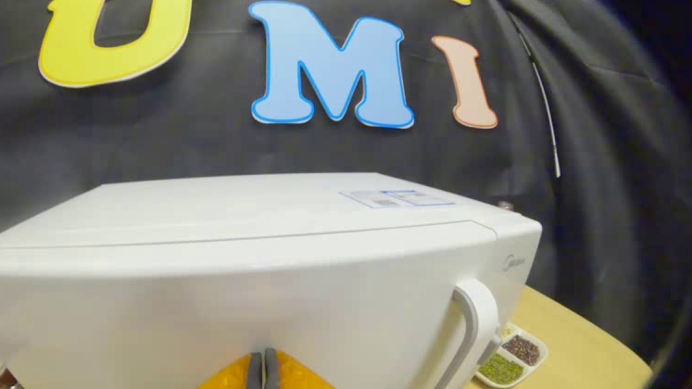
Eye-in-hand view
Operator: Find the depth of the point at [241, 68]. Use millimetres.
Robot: about 463 millimetres
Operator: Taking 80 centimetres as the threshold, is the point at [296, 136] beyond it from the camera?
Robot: nope
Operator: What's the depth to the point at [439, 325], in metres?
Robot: about 0.183 metres
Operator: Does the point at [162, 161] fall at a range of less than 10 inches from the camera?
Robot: nope
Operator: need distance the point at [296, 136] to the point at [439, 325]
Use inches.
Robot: about 17.3 inches
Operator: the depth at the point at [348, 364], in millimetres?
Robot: about 157 millimetres
